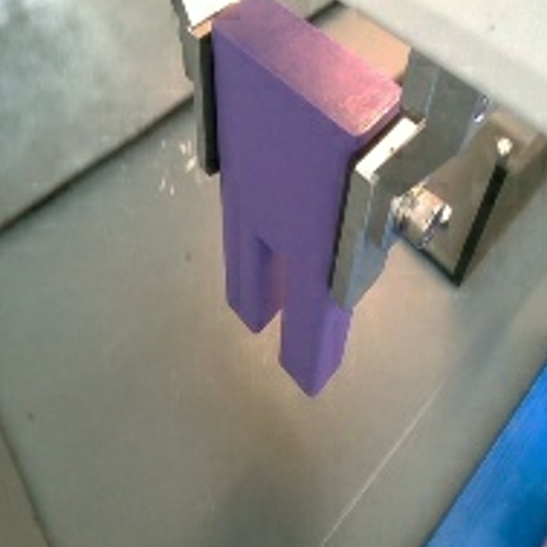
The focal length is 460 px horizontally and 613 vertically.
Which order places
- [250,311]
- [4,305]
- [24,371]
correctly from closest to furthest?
[250,311], [24,371], [4,305]

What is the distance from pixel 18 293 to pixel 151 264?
85mm

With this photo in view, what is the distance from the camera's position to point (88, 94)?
0.327 meters

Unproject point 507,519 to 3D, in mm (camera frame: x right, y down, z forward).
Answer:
(91, 72, 175)

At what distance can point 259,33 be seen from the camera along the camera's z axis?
0.134 m

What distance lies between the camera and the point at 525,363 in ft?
0.872

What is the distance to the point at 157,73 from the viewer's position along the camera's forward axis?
1.152 ft

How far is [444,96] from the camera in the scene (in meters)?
0.097

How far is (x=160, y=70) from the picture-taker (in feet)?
1.156

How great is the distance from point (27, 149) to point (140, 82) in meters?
0.090

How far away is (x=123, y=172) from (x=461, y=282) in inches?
9.55

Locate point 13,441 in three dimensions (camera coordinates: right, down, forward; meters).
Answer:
(-0.141, 0.068, 0.236)

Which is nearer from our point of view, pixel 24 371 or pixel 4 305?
pixel 24 371

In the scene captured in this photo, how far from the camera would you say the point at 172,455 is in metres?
0.234

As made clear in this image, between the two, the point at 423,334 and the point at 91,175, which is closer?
the point at 423,334

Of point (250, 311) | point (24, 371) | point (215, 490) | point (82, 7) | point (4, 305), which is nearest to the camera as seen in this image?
point (250, 311)

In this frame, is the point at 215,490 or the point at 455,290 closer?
the point at 215,490

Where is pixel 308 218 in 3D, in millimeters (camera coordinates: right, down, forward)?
(10, -12, 140)

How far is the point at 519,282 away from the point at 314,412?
152 millimetres

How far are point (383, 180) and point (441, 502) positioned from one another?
0.543 ft

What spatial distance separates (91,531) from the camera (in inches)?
8.46

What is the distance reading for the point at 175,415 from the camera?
0.245 meters

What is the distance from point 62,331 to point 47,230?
0.224ft
